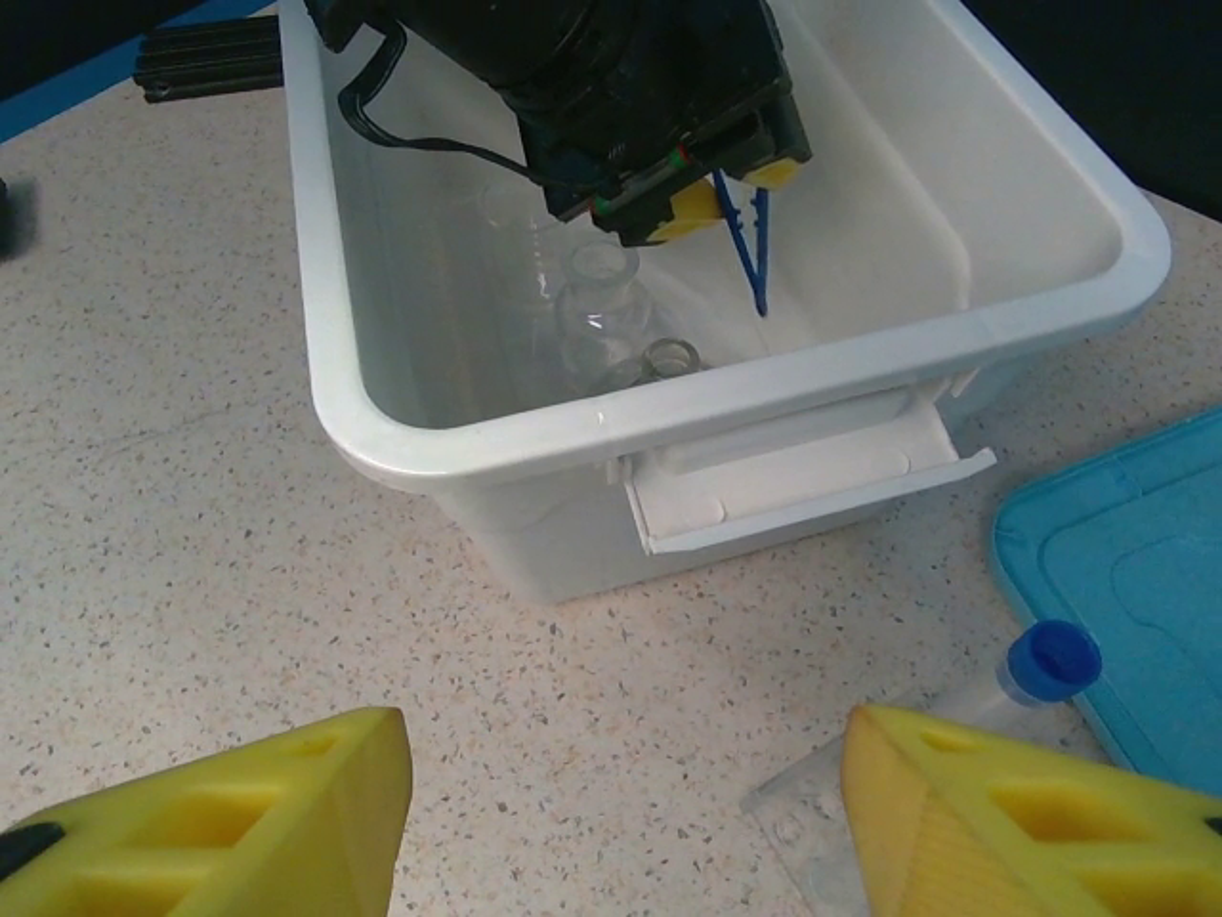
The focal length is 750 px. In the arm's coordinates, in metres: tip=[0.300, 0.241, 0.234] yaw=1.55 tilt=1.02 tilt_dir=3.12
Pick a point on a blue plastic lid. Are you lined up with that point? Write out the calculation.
Blue plastic lid: pixel (1054, 660)
Going straight down, the gripper lands at: (625, 869)
Error right in the picture ≈ 0.090 m
Error up in the picture ≈ 0.027 m
Picture right, in the arm's axes = (cos(yaw), sin(yaw)) = (cos(1.55), sin(1.55)) = (0.021, 1.000)
Picture up, in the arm's axes = (-sin(yaw), cos(yaw)) = (-1.000, 0.021)
Move = error right × picture right + error up × picture up = 0.090 × (0.021, 1.000) + 0.027 × (-1.000, 0.021) = (-0.025, 0.091) m
Goal = tip + move = (0.300, 0.241) + (-0.025, 0.091) = (0.275, 0.332) m
Distance to move = √((-0.025)² + 0.091²) = 0.094 m
Lined up (within 0.02 m)? 0.094 ≥ 0.02, so no
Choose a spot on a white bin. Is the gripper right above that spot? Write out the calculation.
White bin: pixel (961, 237)
Going straight down, the gripper lands at: (625, 869)
Error right in the picture ≈ 0.125 m
Error up in the picture ≈ 0.193 m
Picture right, in the arm's axes = (cos(yaw), sin(yaw)) = (cos(1.55), sin(1.55)) = (0.021, 1.000)
Picture up, in the arm's axes = (-sin(yaw), cos(yaw)) = (-1.000, 0.021)
Move = error right × picture right + error up × picture up = 0.125 × (0.021, 1.000) + 0.193 × (-1.000, 0.021) = (-0.190, 0.129) m
Goal = tip + move = (0.300, 0.241) + (-0.190, 0.129) = (0.110, 0.370) m
Distance to move = √((-0.190)² + 0.129²) = 0.230 m
Lined up (within 0.02 m)? 0.230 ≥ 0.02, so no
